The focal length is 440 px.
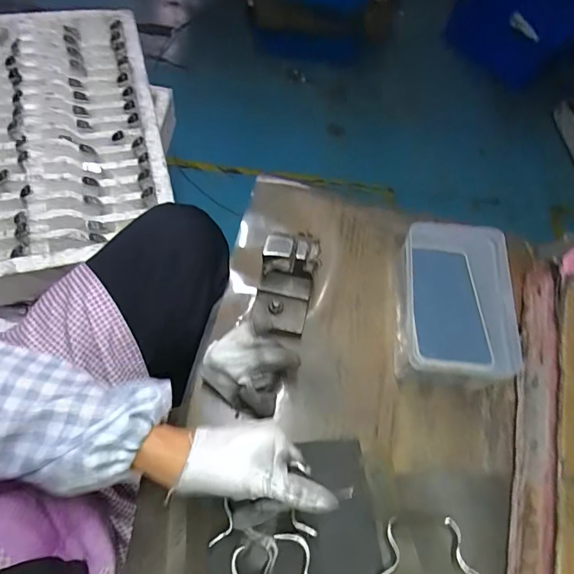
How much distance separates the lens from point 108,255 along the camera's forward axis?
484mm

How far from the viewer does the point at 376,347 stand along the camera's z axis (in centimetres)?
53.0

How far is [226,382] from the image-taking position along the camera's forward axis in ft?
1.471

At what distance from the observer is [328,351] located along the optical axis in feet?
1.716

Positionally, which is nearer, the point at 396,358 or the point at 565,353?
the point at 565,353

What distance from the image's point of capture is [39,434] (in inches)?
13.01

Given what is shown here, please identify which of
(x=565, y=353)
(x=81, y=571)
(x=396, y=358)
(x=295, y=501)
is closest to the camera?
(x=295, y=501)

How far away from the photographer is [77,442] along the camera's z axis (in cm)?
32.3

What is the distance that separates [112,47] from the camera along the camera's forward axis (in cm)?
82.8

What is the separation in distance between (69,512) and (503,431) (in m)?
0.457

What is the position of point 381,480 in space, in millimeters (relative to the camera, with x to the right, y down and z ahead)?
(97, 199, 449)

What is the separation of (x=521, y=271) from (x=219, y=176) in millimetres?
1279

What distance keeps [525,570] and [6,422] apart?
45.5 centimetres

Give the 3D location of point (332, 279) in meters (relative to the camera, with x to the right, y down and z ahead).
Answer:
(0.060, -0.010, 0.571)

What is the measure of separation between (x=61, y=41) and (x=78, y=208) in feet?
1.214

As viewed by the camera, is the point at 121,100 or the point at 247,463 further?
the point at 121,100

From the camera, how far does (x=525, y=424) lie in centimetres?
47.6

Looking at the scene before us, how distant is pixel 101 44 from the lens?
0.826m

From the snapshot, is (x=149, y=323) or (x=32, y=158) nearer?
(x=149, y=323)

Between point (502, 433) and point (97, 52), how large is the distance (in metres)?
0.922

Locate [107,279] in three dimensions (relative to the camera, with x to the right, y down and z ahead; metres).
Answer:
(-0.197, -0.009, 0.479)

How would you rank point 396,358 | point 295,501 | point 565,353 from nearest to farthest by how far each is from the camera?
point 295,501 → point 565,353 → point 396,358

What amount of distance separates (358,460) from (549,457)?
0.179 m
